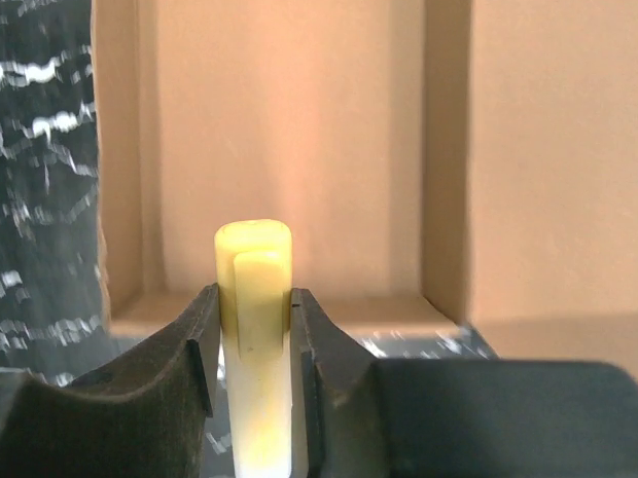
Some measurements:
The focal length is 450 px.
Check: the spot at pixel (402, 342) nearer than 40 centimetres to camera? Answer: Yes
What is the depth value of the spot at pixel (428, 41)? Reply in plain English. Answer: The depth is 27.2 centimetres.
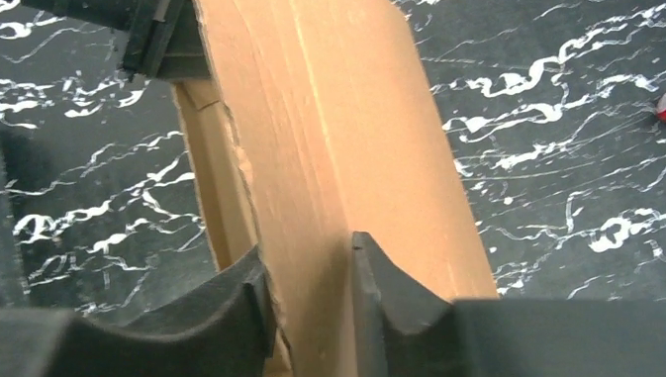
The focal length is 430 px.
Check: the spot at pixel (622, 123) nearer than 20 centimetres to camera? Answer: No
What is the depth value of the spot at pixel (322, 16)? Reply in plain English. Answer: The depth is 17.5 centimetres.
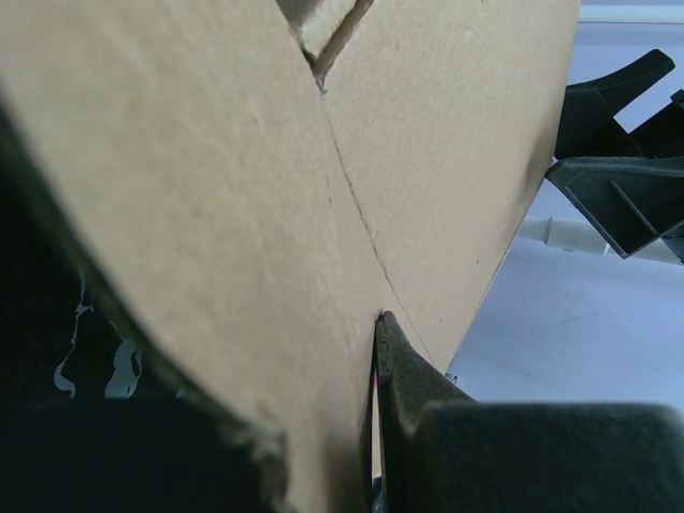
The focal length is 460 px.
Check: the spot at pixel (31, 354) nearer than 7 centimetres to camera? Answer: No
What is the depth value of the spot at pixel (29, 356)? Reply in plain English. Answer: The depth is 10.3 centimetres.
